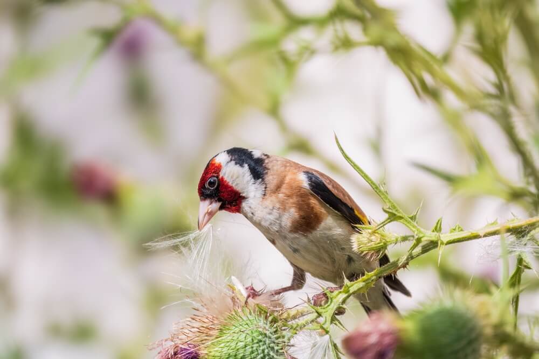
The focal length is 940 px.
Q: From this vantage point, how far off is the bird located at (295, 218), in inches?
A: 16.9 inches
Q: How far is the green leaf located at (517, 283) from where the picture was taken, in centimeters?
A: 34.1 centimeters
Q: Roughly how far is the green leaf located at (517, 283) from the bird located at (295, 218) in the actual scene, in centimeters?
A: 11.8 centimeters
